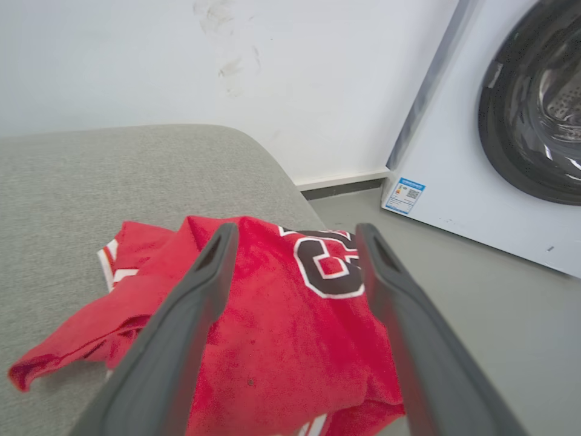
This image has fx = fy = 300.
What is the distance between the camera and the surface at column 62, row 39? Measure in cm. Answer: 40.0
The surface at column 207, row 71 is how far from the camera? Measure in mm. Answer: 505
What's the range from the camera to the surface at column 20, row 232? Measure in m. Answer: 0.213
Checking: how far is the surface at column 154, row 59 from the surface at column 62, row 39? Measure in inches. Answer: 4.8
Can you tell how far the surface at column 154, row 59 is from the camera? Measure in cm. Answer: 46.3
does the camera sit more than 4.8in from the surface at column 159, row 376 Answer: Nope
